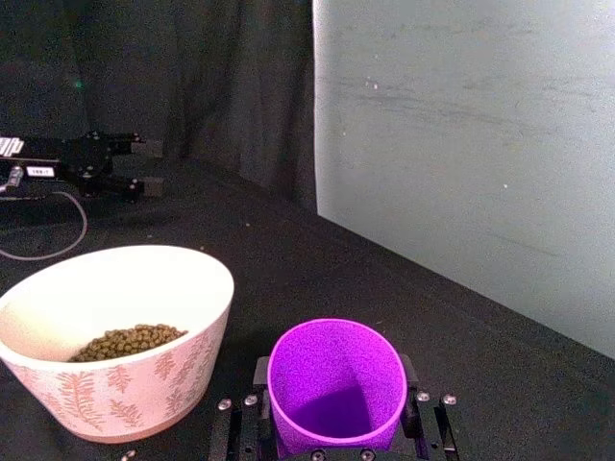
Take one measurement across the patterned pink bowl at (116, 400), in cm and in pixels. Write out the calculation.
Physical span ≈ 13.0 cm
Opposite edges: (116, 248), (116, 442)
Span in the image = 442 - 248 = 194 px
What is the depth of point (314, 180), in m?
0.924
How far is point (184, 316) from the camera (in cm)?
29.1
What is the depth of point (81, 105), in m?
0.742
